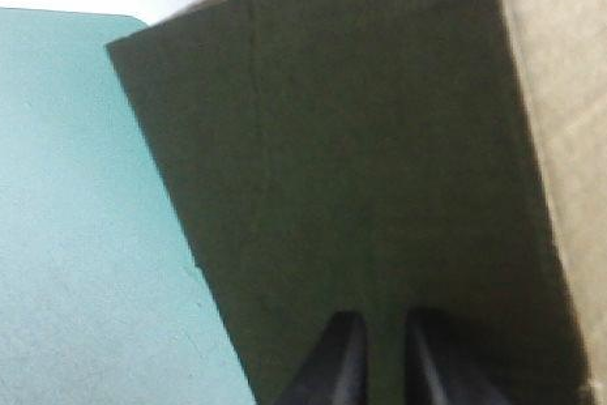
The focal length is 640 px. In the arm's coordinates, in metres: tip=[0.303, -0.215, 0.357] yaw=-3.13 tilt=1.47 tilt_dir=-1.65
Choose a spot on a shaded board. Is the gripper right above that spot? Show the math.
Shaded board: pixel (360, 140)
Where the gripper would land: (389, 356)
Error right in the image ≈ -0.028 m
Error up in the image ≈ 0.008 m
Image right, in the arm's axes = (cos(yaw), sin(yaw)) = (cos(-3.13), sin(-3.13)) = (-1.000, -0.012)
Image up, in the arm's axes = (-sin(yaw), cos(yaw)) = (0.012, -1.000)
Move = error right × image right + error up × image up = -0.028 × (-1.000, -0.012) + 0.008 × (0.012, -1.000) = (0.028, -0.008) m
Target = tip + move = (0.303, -0.215) + (0.028, -0.008) = (0.331, -0.223) m
Length of the move = √(0.028² + (-0.008)²) = 0.029 m
Lined up (within 0.02 m)? 0.029 ≥ 0.02, so no
